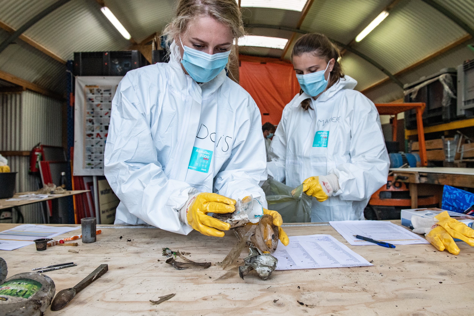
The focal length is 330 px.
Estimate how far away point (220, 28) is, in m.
0.986
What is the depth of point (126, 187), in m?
0.930
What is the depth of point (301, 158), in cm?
140.9
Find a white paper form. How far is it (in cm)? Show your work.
Position in the image: (375, 232)
Edges: (329, 222), (428, 242)
Span in the image = sqrt((428 - 329)^2 + (242 - 222)^2) = 101 px
Actual span: about 31.9 cm
Distance = focal length * actual span / span in the image = 330 * 31.9 / 101 = 104.2 cm
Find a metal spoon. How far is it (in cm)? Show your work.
Position in the image: (77, 288)
Edges: (51, 307), (108, 265)
Span in the image = sqrt((108 - 51)^2 + (307 - 265)^2) = 71 px
Actual span: about 14.7 cm
Distance = focal length * actual span / span in the image = 330 * 14.7 / 71 = 68.3 cm
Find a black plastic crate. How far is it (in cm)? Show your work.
Position in the image: (107, 62)
Edges: (74, 64), (147, 60)
Span in the image = sqrt((147 - 74)^2 + (64 - 60)^2) = 73 px
Actual span: about 52.7 cm
Distance = focal length * actual span / span in the image = 330 * 52.7 / 73 = 238.2 cm
